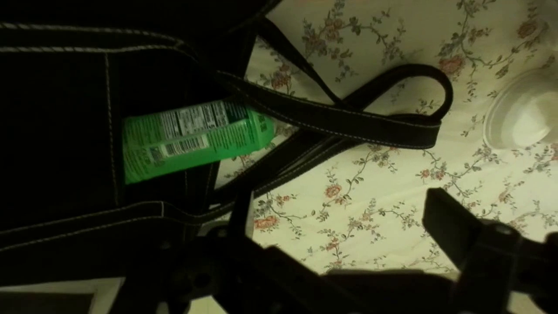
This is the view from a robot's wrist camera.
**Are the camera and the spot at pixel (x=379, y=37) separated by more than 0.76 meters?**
No

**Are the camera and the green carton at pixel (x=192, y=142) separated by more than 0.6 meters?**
No

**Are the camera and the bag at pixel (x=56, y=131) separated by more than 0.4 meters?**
No

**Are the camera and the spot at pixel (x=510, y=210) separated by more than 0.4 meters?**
Yes

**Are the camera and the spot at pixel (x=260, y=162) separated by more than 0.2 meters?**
Yes

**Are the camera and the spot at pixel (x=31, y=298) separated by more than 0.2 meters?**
Yes

